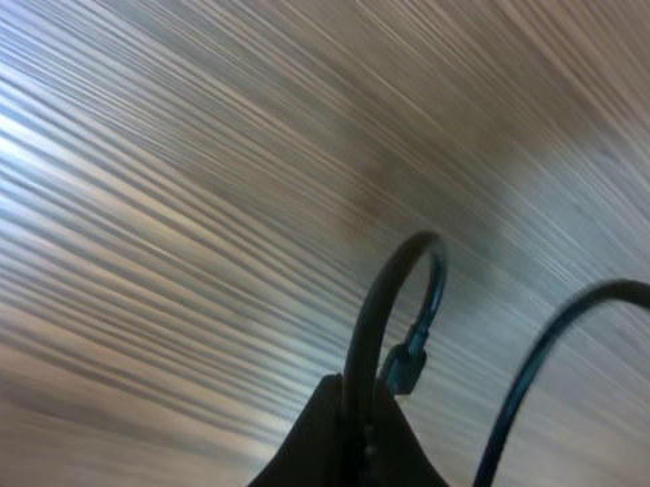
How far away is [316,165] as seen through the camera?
17.6 centimetres

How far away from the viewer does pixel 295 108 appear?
0.16 metres

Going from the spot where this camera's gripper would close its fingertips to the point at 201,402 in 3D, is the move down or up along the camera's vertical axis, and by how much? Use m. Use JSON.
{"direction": "down", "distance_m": 0.049}

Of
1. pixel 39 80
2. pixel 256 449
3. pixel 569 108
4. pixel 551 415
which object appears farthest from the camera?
pixel 551 415

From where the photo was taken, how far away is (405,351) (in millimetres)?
225

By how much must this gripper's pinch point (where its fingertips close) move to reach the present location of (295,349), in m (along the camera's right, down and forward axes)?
(-0.020, 0.019, 0.128)

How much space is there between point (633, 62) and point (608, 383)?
203mm

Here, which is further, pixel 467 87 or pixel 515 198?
pixel 515 198

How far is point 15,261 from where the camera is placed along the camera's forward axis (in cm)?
18.2

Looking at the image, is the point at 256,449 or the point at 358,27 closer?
the point at 358,27

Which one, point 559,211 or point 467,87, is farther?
point 559,211

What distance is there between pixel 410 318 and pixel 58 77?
0.17 m

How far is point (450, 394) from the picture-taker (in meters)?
0.26

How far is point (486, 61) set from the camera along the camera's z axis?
0.534ft

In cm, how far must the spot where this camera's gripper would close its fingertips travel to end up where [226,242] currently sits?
11.0

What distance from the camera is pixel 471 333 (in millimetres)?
232

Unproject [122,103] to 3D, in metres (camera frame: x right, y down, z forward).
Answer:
(-0.070, -0.049, 0.157)

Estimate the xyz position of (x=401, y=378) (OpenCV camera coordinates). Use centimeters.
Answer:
(4.1, 7.2, 23.1)

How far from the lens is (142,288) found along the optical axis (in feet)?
0.64

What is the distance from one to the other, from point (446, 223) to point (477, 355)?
90 millimetres

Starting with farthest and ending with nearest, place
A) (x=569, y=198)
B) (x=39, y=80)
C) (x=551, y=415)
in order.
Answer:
(x=551, y=415)
(x=569, y=198)
(x=39, y=80)

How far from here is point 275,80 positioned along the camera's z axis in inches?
6.23

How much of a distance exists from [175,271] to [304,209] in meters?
0.06

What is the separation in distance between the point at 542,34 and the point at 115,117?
0.16 meters

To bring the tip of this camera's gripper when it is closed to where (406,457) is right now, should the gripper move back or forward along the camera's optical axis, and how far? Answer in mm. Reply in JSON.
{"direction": "back", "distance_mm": 35}

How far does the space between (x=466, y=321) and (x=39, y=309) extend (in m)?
0.20

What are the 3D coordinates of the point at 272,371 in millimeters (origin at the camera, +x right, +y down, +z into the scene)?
(-26, 66, 228)
